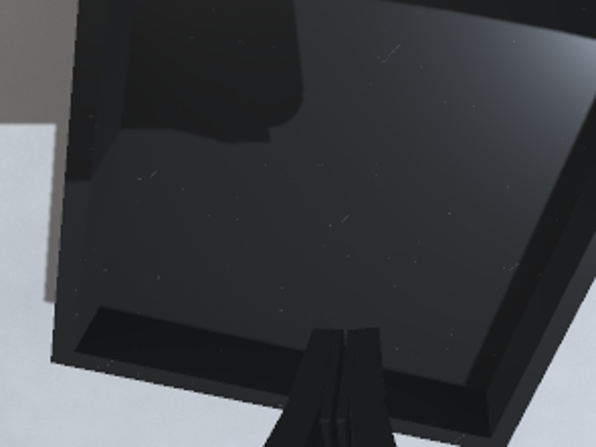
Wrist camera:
The distance between the lens and the tray seen at (366, 108) is 21 cm.
In this photo, of the point at (192, 324) and the point at (172, 87), the more distant one is the point at (192, 324).
The 3D distance between the point at (493, 328) and the point at (192, 324) comes to 10 cm.
